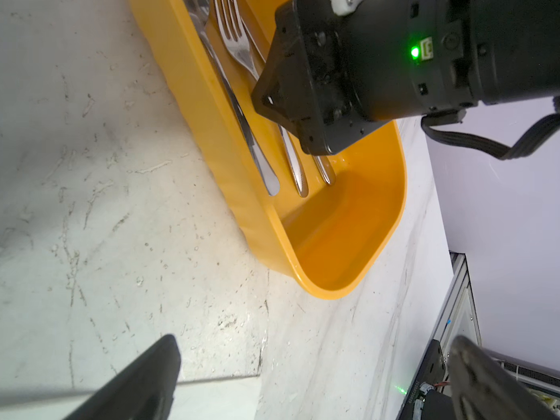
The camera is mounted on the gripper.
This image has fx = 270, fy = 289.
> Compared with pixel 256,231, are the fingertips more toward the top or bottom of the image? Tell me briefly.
The fingertips are closer to the bottom edge than pixel 256,231.
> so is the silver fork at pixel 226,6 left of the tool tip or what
Yep.
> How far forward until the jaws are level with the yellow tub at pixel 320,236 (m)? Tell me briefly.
0.145 m or so.
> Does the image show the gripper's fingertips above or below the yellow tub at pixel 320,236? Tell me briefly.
The gripper's fingertips appear below the yellow tub at pixel 320,236 in the image.
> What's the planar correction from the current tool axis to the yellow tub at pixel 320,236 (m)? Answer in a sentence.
It's 0.005 m right and 0.053 m down.
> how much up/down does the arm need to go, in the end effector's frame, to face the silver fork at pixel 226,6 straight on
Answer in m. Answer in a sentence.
I'd say 0.116 m up.
